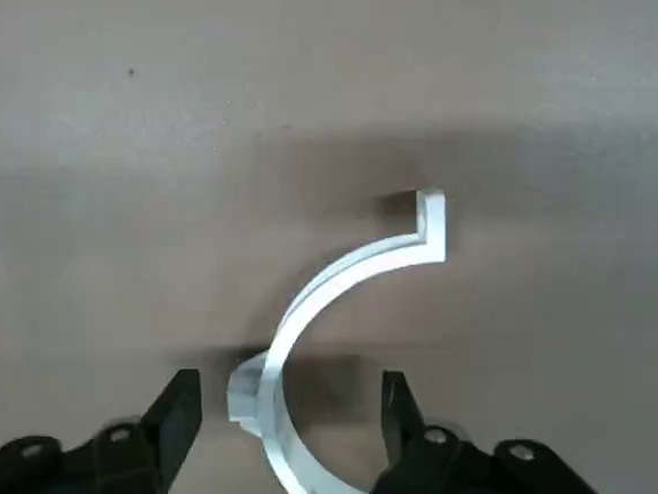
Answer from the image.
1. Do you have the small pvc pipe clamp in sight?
yep
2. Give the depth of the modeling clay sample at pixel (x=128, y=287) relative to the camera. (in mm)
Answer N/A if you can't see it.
N/A
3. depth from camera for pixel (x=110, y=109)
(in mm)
150 millimetres
